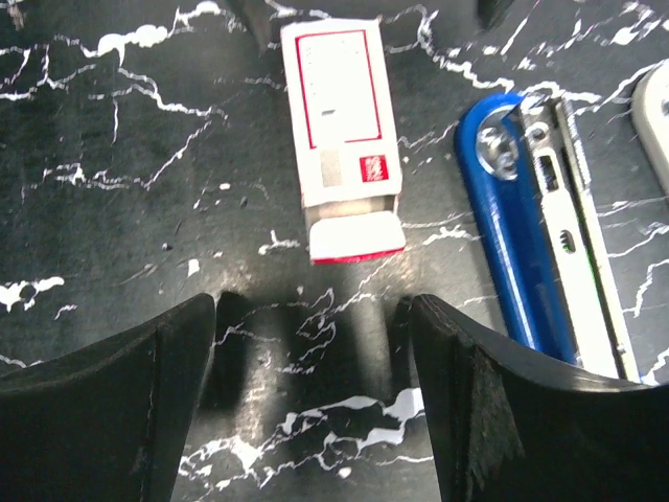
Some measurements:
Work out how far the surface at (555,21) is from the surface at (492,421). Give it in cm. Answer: 16.5 centimetres
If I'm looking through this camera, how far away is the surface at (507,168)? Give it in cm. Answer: 15.3 centimetres
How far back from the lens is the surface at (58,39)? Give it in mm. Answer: 168 millimetres
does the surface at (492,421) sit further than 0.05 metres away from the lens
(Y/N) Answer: Y
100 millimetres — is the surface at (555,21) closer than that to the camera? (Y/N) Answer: N
